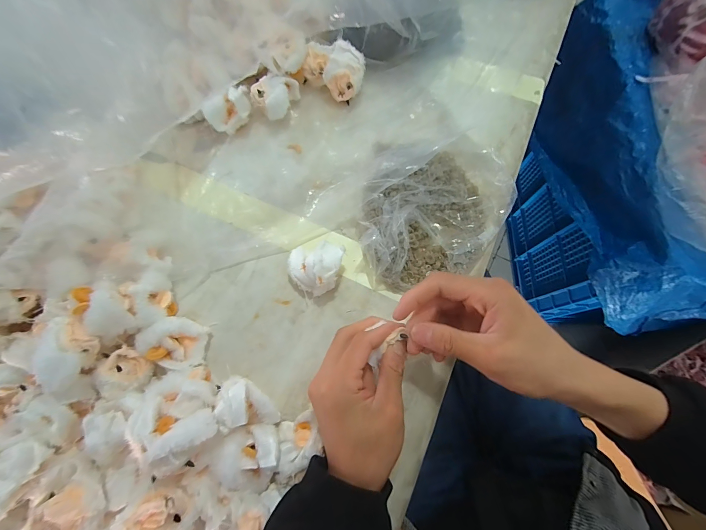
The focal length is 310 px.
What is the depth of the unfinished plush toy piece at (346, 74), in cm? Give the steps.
Edge pixels: (352, 45), (335, 100)
Physical size ≈ 7.6 cm
Size in the image = sqrt((352 - 335)^2 + (100 - 45)^2) = 58 px
Depth = focal length * physical size / size in the image = 310 * 7.6 / 58 = 40.6 cm
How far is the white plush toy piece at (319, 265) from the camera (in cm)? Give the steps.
Edge pixels: (287, 269), (343, 269)
Physical size ≈ 5.8 cm
Size in the image = 343 - 287 = 56 px
Depth = focal length * physical size / size in the image = 310 * 5.8 / 56 = 32.1 cm
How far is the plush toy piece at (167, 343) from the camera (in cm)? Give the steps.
Edge pixels: (134, 340), (208, 340)
Physical size ≈ 7.4 cm
Size in the image = 208 - 134 = 74 px
Depth = focal length * physical size / size in the image = 310 * 7.4 / 74 = 31.0 cm
